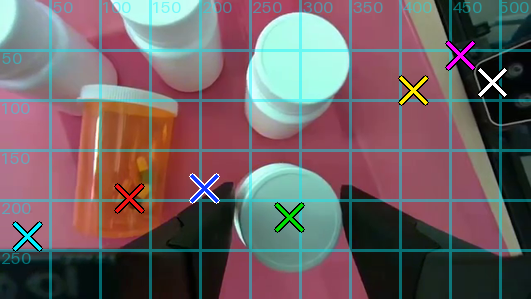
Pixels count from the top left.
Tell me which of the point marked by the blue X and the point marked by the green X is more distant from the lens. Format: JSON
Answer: {"value": "point marked by the blue X"}
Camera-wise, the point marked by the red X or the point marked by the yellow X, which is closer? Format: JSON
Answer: {"value": "point marked by the red X"}
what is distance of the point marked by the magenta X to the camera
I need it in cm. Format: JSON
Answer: {"value_cm": 18.4}
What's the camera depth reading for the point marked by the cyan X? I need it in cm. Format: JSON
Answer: {"value_cm": 15.0}
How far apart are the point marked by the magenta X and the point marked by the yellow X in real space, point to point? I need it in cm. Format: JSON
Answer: {"value_cm": 4.4}
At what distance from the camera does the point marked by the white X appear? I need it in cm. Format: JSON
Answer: {"value_cm": 16.4}
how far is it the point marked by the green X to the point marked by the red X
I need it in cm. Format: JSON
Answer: {"value_cm": 8.0}
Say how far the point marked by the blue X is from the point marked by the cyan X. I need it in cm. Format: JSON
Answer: {"value_cm": 10.1}
